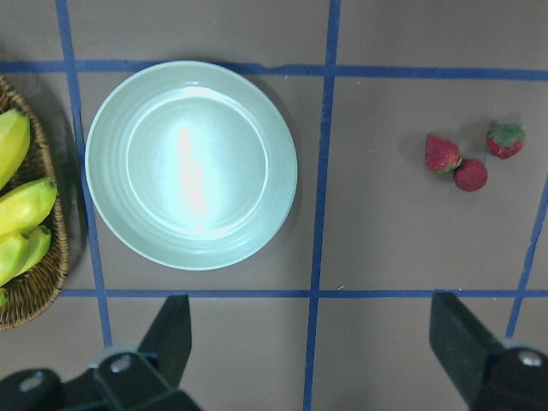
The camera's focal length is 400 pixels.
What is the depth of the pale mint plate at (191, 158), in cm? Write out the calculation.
True span ~ 19.5 cm
Edges: (86, 165), (296, 165)
Span in the image = 296 - 86 = 210 px
Depth = focal length * true span / span in the image = 400 * 19.5 / 210 = 37.1 cm
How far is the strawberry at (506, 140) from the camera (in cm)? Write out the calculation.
True span ~ 3.1 cm
Edges: (506, 124), (506, 157)
Span in the image = 157 - 124 = 33 px
Depth = focal length * true span / span in the image = 400 * 3.1 / 33 = 37.6 cm
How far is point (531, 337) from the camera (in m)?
0.49
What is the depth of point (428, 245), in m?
0.44
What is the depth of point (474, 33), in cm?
36.4
